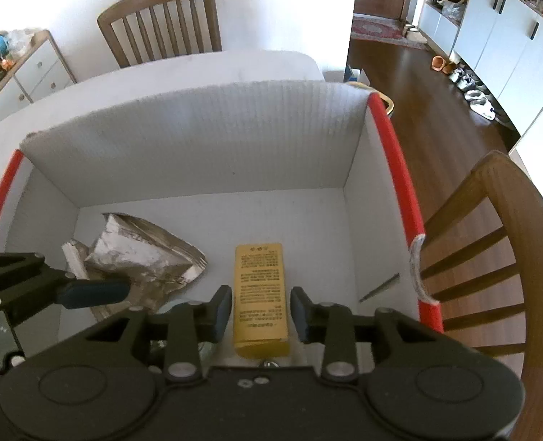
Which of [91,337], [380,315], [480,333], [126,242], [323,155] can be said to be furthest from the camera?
[480,333]

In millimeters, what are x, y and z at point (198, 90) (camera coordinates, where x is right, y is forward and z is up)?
(-44, 144, 79)

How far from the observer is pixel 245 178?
22.0cm

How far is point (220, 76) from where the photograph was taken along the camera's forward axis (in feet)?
1.074

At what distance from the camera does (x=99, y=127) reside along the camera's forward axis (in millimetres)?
155

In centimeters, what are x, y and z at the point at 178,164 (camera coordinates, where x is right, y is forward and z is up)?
(-7.3, 20.1, 4.5)

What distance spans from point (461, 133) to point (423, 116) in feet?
0.927

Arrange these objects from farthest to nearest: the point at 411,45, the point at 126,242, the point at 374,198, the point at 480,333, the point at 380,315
the point at 411,45, the point at 480,333, the point at 126,242, the point at 374,198, the point at 380,315

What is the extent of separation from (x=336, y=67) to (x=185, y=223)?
119.5 centimetres

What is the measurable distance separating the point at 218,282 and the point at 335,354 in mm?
151

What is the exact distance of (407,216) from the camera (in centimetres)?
11.0

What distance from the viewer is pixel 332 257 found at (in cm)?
20.8

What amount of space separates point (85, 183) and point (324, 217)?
22.1 centimetres

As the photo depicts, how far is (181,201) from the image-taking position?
235mm

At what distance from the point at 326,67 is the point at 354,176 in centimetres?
114.1

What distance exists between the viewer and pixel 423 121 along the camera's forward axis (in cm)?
133.3

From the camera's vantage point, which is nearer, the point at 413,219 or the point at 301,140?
the point at 413,219

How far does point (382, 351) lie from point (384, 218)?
0.085m

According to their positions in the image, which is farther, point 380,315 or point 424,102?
point 424,102

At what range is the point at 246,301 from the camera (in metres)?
0.137

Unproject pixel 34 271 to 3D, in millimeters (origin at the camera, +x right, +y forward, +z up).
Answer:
(-143, 112, -30)

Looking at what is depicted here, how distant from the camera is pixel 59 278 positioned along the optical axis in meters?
0.117

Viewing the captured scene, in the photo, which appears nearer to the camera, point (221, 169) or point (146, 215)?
point (221, 169)
